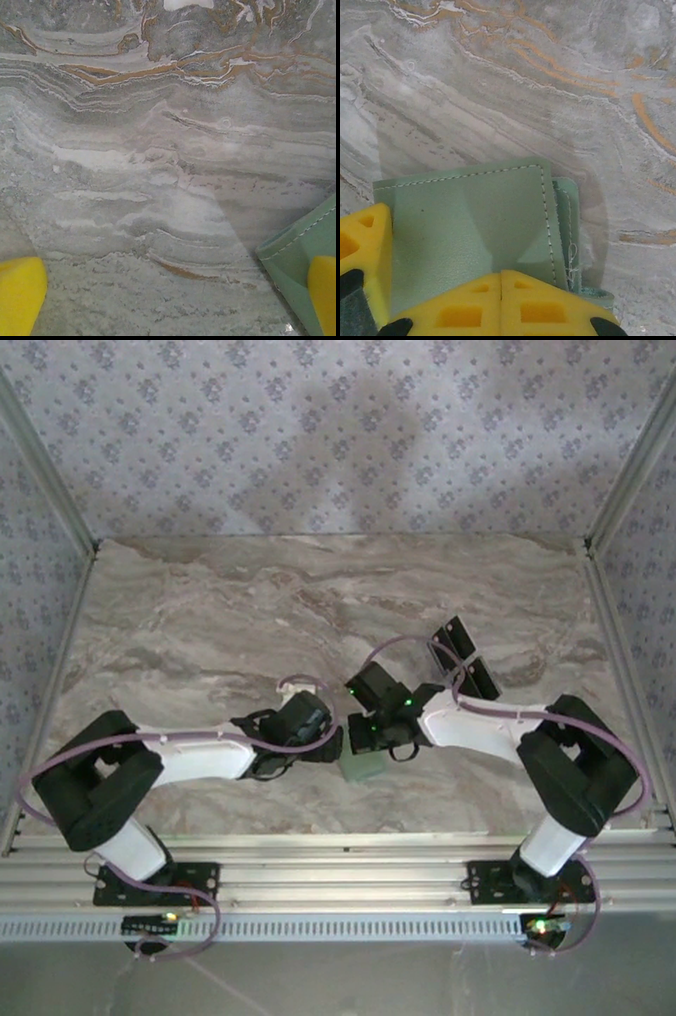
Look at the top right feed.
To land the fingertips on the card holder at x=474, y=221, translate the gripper 0.9 cm left, 1.4 cm up and 1.7 cm forward.
